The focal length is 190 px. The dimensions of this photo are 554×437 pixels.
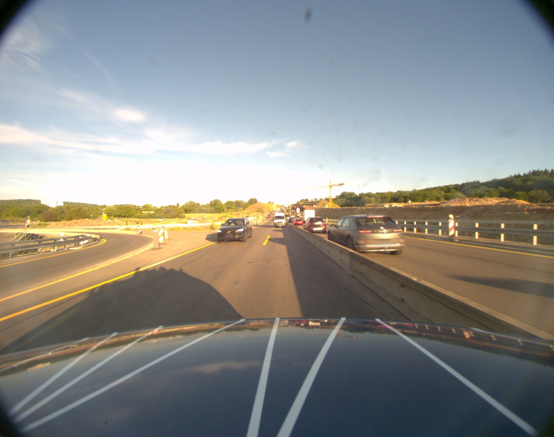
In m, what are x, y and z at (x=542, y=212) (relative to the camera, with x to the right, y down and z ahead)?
(19.70, -0.60, 14.48)

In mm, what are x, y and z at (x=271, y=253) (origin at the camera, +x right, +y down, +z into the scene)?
(-293, 1570, 9201)

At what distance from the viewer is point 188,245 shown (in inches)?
536

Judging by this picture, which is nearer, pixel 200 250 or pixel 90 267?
pixel 90 267

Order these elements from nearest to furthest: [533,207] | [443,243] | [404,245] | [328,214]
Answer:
[404,245] < [443,243] < [533,207] < [328,214]

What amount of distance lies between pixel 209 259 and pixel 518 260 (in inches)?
449

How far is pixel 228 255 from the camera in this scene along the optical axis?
9.37 m

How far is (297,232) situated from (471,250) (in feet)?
44.5

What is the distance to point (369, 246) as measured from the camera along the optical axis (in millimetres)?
5875

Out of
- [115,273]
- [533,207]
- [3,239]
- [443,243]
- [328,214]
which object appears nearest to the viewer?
[115,273]

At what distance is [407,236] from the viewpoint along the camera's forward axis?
565 centimetres

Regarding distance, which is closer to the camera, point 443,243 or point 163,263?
point 163,263

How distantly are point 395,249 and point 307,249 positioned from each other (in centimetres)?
498

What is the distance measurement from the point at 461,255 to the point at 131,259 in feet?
46.6

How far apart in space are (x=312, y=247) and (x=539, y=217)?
17738mm

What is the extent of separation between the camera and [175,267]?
737cm

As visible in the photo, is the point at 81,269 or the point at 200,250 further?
the point at 200,250

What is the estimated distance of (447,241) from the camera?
11.2 meters

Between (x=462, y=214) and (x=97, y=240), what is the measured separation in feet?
134

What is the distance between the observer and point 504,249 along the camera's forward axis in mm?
8704

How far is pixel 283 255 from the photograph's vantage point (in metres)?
8.63

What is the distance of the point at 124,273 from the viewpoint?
674 centimetres

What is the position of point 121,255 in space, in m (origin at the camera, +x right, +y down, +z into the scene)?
(-8.68, 1.92, 10.75)
